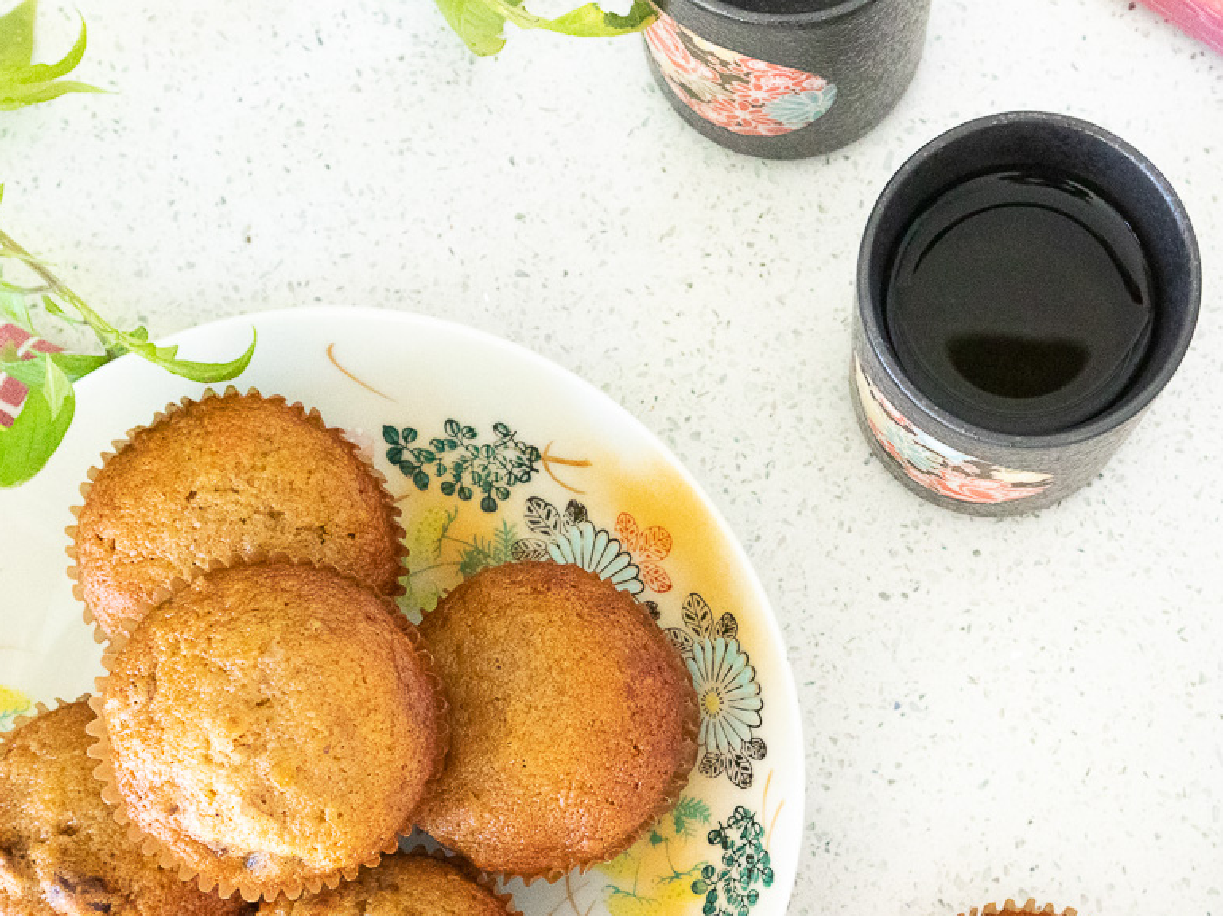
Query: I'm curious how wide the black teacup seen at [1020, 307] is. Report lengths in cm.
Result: Roughly 7.2 cm.
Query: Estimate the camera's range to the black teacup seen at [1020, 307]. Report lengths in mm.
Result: Roughly 417 mm.
